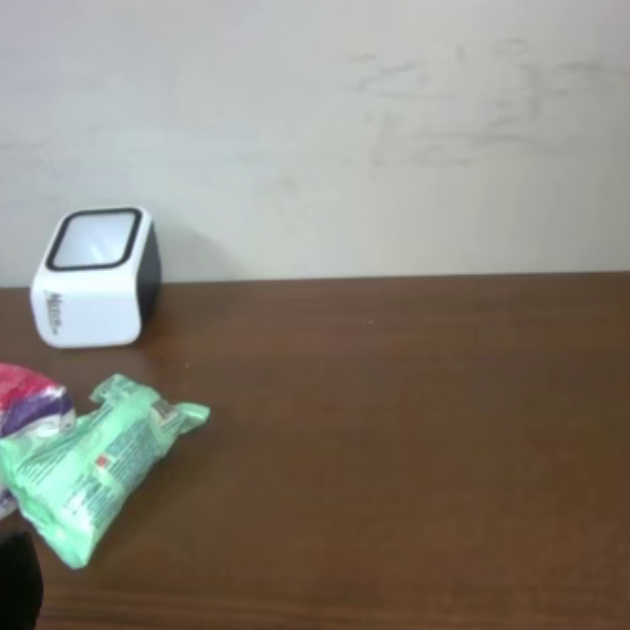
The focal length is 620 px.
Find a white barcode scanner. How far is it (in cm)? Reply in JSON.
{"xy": [95, 284], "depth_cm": 50.8}
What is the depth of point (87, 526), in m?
0.311
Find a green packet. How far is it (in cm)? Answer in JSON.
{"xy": [70, 472], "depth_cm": 32.1}
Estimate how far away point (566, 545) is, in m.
0.317
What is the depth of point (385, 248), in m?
0.626
